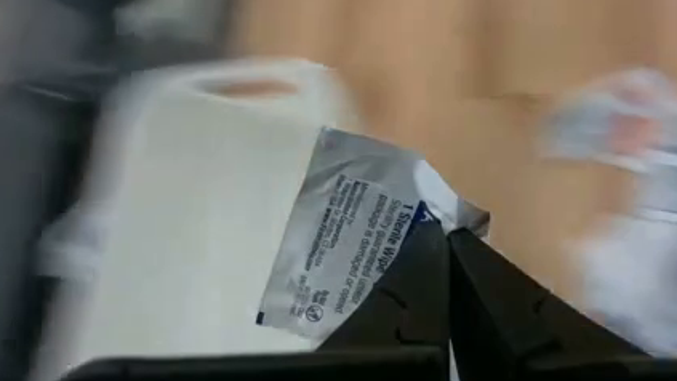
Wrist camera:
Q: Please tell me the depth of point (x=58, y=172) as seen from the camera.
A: 42.6 centimeters
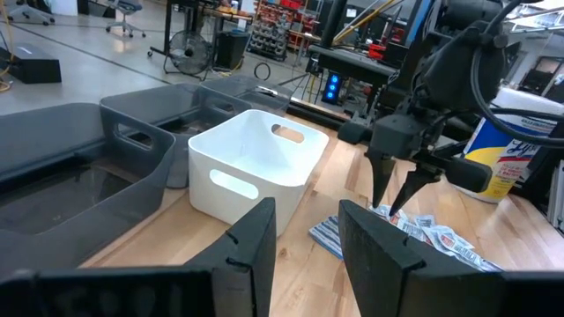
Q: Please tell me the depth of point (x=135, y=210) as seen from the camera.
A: 30.0 centimeters
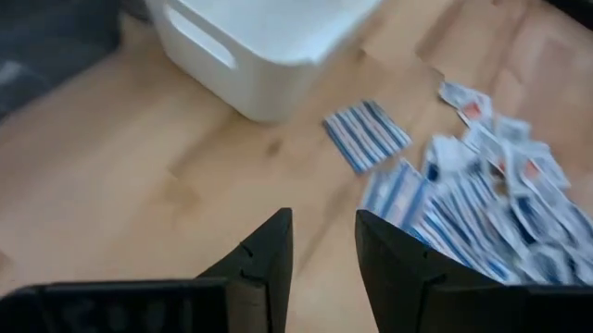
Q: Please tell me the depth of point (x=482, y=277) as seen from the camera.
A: 6.2 centimeters
